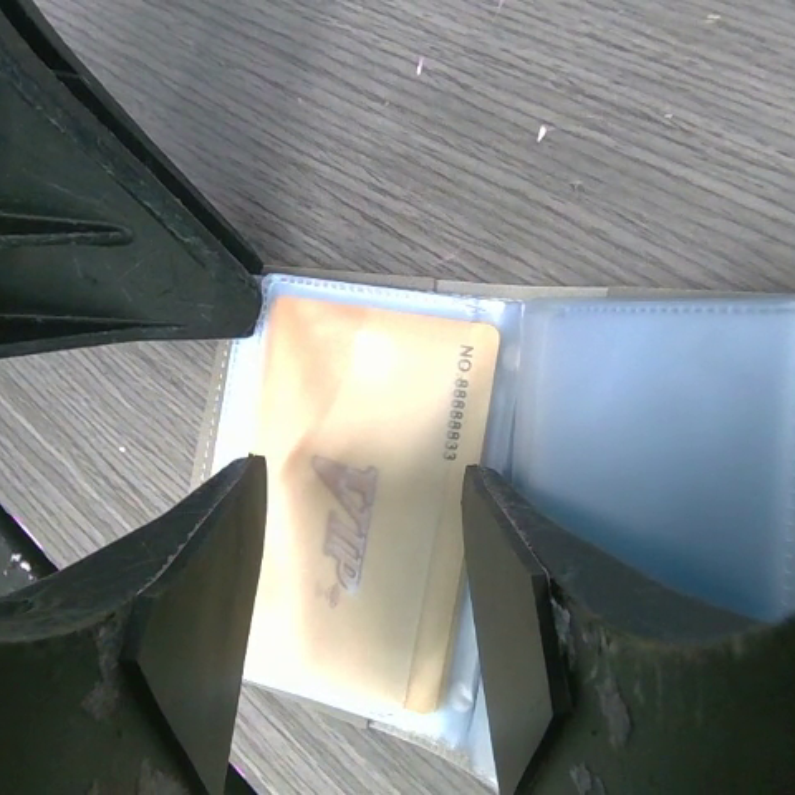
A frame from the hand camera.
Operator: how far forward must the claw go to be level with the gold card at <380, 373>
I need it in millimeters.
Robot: About 20 mm, forward only.
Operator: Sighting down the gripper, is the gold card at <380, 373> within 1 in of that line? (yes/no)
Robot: Yes.
